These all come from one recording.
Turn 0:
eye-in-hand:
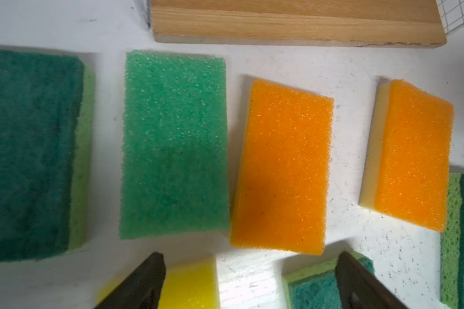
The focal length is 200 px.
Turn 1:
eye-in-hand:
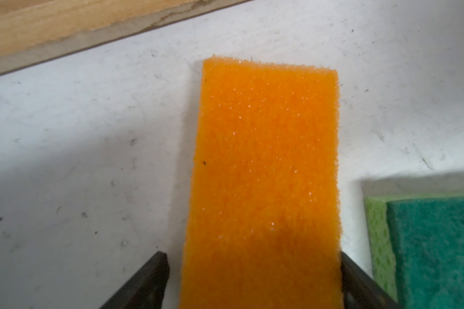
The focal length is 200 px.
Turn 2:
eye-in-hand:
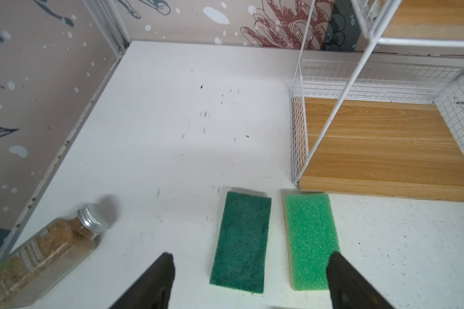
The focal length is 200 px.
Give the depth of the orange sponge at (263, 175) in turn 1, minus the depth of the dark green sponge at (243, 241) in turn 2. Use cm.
-17.9 cm

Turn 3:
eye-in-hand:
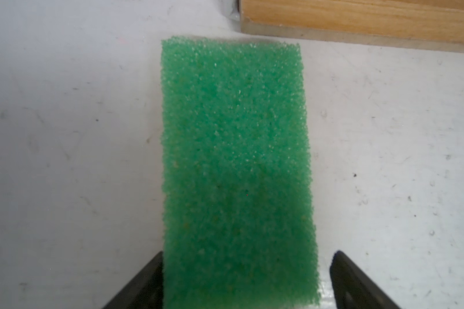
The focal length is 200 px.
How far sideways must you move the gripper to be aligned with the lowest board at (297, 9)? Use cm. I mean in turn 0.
right by 4.6 cm

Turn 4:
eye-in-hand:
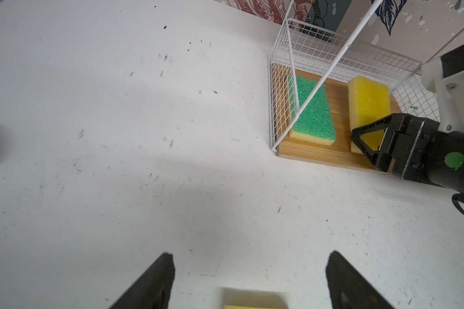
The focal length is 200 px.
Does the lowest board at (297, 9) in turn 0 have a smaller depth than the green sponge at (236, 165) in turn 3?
nope

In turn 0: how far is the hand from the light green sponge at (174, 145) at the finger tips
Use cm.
8.2 cm

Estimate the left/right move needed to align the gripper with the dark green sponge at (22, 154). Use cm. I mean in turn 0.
left by 13.0 cm

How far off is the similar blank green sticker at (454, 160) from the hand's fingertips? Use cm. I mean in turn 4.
22.8 cm

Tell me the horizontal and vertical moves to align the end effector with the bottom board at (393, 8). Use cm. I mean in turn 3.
right by 8.8 cm / up by 10.5 cm

